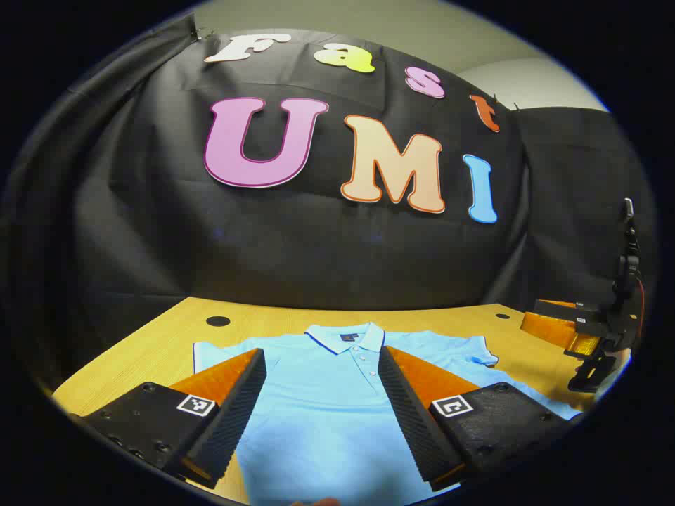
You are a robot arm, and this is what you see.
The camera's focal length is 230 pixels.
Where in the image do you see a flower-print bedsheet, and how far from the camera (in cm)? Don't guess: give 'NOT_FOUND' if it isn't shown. NOT_FOUND
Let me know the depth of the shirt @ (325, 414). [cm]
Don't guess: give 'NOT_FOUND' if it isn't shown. roughly 18.2 centimetres
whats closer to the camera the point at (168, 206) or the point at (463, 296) the point at (168, 206)
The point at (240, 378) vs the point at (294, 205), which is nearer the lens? the point at (240, 378)
